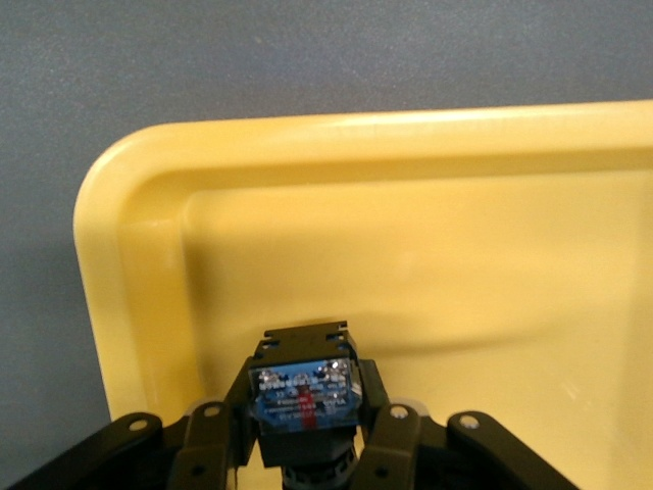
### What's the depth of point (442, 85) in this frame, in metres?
0.148

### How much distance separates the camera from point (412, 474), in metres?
0.085

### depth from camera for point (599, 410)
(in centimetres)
17.9

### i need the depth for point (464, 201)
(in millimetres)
156

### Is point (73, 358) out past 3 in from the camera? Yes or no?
Yes.

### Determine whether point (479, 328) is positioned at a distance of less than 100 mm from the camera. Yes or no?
No.

